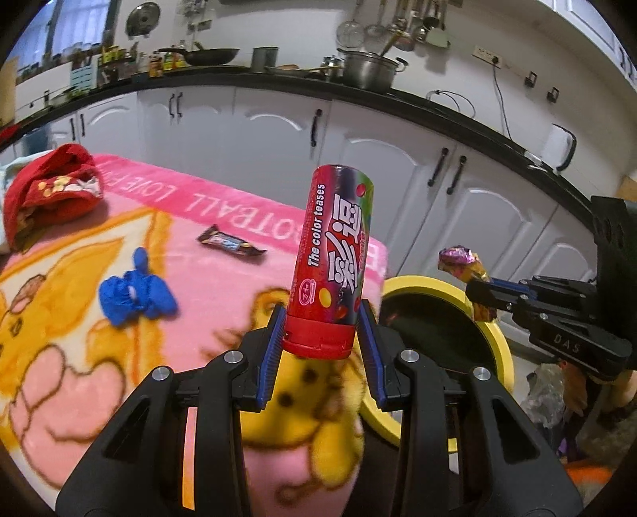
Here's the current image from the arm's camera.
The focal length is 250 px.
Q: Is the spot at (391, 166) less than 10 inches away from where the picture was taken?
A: Nope.
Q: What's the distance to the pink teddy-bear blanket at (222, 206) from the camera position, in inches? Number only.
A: 13.3
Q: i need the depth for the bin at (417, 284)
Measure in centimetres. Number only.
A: 36.2
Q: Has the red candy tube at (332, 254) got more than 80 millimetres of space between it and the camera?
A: Yep.
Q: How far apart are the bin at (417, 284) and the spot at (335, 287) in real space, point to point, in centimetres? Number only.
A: 30.2
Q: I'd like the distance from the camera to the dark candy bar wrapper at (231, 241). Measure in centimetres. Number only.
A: 26.2
